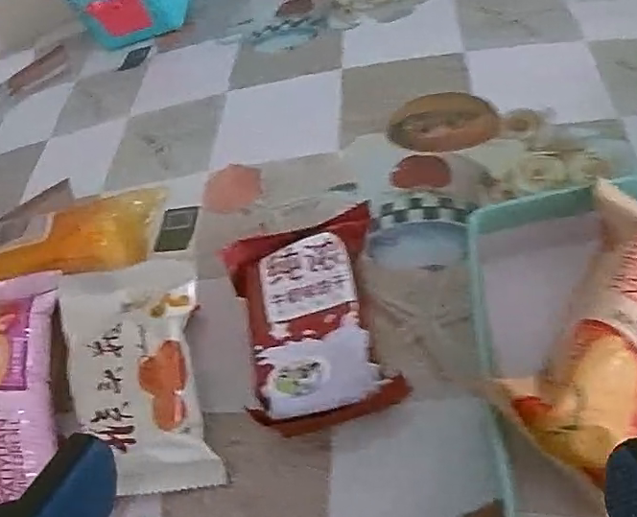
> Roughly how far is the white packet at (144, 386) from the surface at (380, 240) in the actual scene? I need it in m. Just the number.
0.109
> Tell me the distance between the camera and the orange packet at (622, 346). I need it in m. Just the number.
0.148
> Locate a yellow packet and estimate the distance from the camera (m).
(66, 243), 0.233 m
